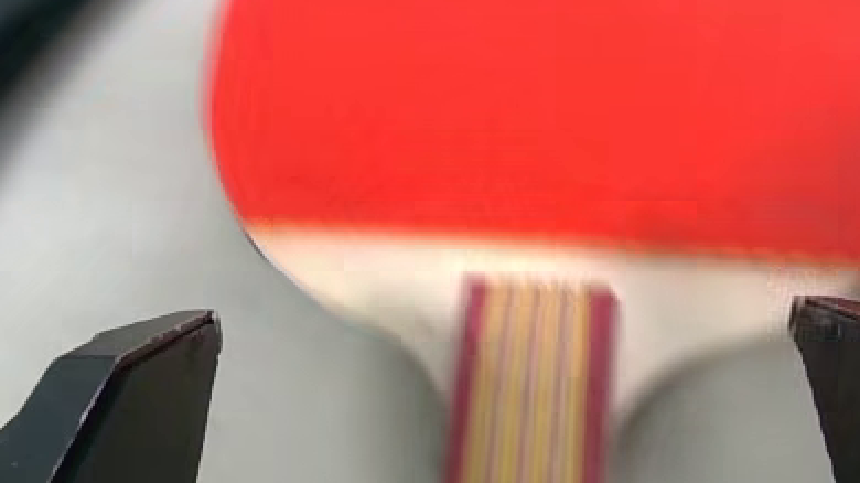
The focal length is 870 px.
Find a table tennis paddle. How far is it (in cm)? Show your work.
Position in the image: (587, 104)
Opposite edges: (218, 38), (728, 345)
Size in pixels = √((728 − 218)² + (345 − 38)²) = 595 px
Actual size ≈ 11.4 cm
Distance = focal length × actual size ÷ size in pixels = 870 × 11.4 ÷ 595 = 16.7 cm
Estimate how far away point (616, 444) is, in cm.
14.5
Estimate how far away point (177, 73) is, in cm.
19.2
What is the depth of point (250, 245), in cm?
17.3
